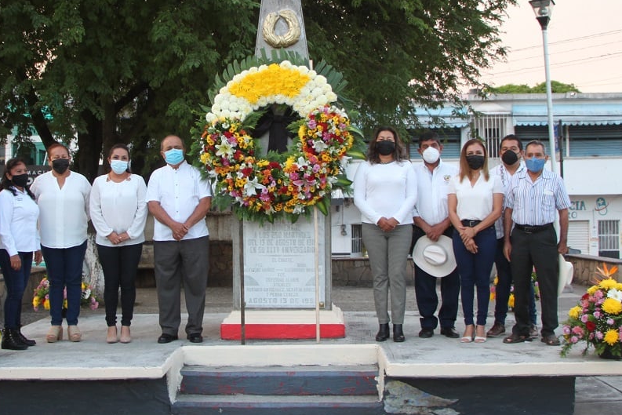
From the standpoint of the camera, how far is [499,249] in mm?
7738

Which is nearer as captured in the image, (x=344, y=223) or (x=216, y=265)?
(x=216, y=265)

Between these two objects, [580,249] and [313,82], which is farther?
[580,249]

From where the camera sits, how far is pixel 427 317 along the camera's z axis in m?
7.94

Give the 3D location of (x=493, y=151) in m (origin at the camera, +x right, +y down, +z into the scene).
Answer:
(6.62, -2.07, 33.49)

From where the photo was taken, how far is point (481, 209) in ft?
24.9

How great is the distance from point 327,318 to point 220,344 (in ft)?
3.19

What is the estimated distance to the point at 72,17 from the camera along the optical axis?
12199 millimetres

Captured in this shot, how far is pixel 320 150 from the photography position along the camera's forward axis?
7648 mm

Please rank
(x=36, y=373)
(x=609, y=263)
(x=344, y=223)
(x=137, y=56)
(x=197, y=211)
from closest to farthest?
(x=36, y=373), (x=197, y=211), (x=137, y=56), (x=609, y=263), (x=344, y=223)

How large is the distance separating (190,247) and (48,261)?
1.20 meters

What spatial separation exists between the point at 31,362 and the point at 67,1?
7.10m

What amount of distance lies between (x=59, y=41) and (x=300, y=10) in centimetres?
484

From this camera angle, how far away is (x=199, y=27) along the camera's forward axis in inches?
500

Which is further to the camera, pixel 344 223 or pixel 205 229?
pixel 344 223

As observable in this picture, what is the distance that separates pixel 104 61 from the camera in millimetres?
12783

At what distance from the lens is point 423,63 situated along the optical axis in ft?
52.3

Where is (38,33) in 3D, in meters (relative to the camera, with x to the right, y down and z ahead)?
(-3.95, -2.52, 12.83)

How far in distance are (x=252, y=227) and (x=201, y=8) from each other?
550cm

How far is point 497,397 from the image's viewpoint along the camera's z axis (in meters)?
6.66

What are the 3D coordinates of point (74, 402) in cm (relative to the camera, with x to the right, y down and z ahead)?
(-172, 142, 661)

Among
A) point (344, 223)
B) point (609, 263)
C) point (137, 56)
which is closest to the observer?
point (137, 56)

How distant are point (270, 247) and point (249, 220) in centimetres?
32
